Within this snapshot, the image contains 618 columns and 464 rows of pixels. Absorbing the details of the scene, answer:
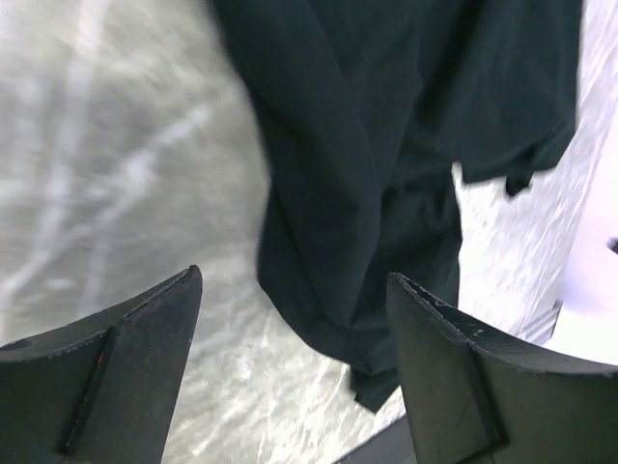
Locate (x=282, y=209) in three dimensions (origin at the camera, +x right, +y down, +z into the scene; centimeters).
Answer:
(-1.3, -1.3, 20.3)

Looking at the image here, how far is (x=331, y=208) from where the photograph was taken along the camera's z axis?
185mm

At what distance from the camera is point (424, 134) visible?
0.782 ft

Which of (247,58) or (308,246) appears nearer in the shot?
(247,58)

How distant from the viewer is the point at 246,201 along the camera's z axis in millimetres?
197

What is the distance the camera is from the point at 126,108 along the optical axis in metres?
0.149

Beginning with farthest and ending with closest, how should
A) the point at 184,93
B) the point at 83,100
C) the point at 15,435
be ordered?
the point at 184,93
the point at 83,100
the point at 15,435

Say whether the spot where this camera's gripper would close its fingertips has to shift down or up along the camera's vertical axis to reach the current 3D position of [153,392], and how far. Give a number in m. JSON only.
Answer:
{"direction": "down", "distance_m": 0.027}

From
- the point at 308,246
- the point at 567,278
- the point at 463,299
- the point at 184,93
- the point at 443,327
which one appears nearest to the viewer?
the point at 443,327

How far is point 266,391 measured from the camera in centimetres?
25.0

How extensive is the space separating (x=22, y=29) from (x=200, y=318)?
141 millimetres

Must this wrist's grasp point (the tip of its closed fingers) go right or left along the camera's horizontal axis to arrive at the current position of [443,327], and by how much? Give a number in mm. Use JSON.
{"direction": "right", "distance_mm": 38}

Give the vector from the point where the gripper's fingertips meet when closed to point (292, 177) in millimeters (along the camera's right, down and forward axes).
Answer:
(-2, -45, 35)

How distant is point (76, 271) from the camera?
6.08 inches

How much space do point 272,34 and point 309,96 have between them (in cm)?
2.8

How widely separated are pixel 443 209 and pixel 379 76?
0.112 meters

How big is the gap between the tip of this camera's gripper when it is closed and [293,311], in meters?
0.077

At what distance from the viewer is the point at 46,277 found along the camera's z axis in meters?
0.148

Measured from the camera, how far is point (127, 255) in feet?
0.544

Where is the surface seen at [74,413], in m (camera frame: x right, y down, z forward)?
(-0.044, 0.034, 0.071)

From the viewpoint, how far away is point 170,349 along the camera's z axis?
0.117 m

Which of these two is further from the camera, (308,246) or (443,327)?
(308,246)

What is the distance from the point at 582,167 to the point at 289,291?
0.556 m

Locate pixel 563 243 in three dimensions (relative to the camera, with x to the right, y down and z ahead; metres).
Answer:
(0.412, 0.014, 0.603)

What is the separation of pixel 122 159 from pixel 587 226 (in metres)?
0.743

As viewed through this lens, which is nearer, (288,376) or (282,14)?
(282,14)

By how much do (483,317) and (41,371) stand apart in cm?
48.8
